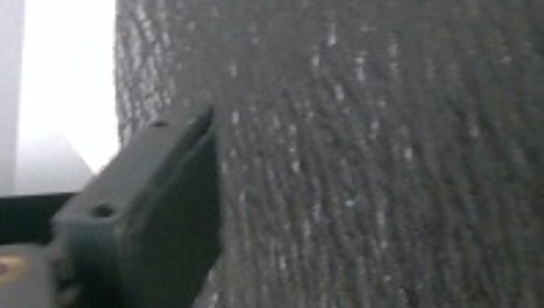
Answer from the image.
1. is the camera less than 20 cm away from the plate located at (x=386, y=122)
Yes
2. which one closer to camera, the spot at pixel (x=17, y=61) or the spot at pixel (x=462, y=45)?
The spot at pixel (x=462, y=45)
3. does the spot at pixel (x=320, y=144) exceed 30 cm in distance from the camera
No
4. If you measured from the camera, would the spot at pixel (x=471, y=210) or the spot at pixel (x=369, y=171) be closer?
The spot at pixel (x=471, y=210)
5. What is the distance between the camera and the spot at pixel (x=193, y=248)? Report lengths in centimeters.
9.5 cm
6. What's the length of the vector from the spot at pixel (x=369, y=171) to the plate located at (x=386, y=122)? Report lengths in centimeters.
1.3 cm
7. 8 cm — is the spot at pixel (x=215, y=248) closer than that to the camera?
No
